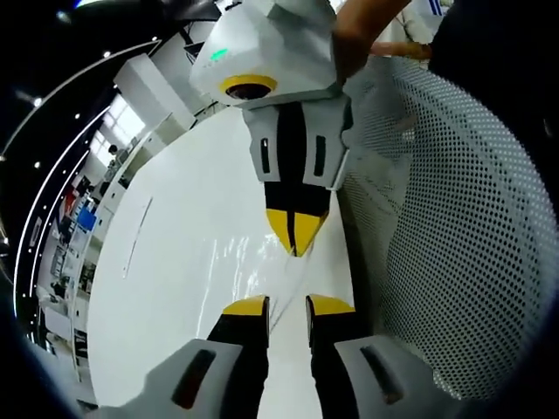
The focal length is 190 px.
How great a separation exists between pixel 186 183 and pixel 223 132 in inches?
8.63

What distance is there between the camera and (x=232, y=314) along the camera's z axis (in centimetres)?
8.1

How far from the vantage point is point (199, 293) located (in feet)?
0.803

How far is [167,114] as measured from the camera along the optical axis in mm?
3163

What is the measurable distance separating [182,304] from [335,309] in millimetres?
273

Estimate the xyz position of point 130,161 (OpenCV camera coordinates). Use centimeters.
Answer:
(-242.4, -77.9, 208.4)

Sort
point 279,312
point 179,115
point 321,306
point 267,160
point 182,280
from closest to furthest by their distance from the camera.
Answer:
point 321,306 → point 267,160 → point 279,312 → point 182,280 → point 179,115

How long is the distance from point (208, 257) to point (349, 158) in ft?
0.847

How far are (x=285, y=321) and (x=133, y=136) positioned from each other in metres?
5.518

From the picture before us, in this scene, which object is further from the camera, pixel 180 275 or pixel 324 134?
pixel 180 275

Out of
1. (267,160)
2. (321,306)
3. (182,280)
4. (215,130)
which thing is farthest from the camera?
(215,130)

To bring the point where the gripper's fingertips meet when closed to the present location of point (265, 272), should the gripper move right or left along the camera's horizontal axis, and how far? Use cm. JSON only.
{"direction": "left", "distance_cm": 2.2}

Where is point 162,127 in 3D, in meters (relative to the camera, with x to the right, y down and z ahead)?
(-2.615, -1.799, 3.055)

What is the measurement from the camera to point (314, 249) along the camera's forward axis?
0.715 feet

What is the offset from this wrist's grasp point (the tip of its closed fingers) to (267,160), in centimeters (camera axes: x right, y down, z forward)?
(-1.1, -9.0, 1.9)

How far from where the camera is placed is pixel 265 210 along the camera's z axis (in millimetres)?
283

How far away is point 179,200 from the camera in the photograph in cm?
42.4

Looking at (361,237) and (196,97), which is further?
(196,97)

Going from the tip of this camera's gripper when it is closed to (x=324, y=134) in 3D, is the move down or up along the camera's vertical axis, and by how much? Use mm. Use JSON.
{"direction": "up", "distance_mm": 100}

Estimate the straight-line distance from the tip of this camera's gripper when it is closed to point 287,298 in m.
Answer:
0.088

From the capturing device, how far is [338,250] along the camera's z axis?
204 mm

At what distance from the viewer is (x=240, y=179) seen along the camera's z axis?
35.4 cm

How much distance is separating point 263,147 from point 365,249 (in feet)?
0.517

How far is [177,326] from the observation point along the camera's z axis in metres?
0.224

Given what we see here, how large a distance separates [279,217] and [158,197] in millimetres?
542

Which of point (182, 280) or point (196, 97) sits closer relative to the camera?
point (182, 280)

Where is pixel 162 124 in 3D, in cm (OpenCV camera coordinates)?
(-258.7, -183.5, 300.2)
